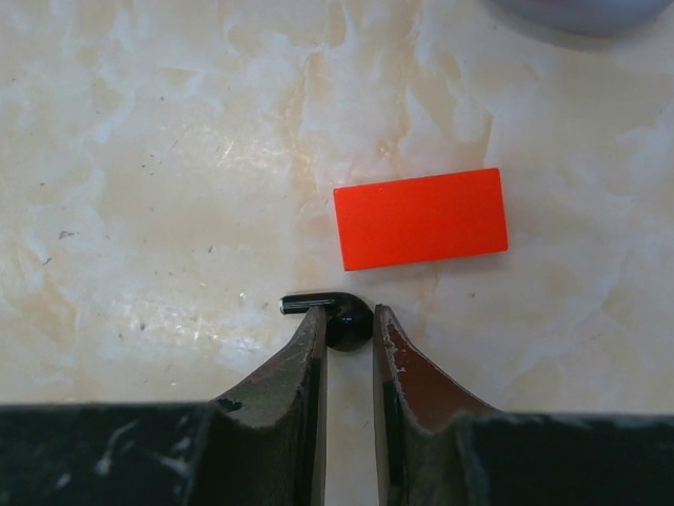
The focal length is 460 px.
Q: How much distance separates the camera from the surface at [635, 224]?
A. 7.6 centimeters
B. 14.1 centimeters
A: B
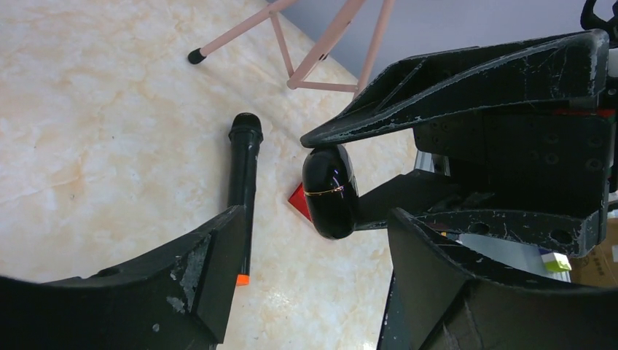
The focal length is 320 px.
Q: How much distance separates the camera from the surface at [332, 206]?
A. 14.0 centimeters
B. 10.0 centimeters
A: A
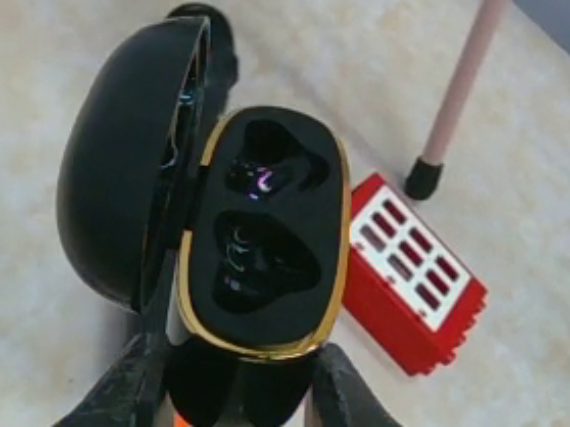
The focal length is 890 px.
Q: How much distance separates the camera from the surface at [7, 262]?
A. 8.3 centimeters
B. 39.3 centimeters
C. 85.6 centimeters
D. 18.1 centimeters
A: B
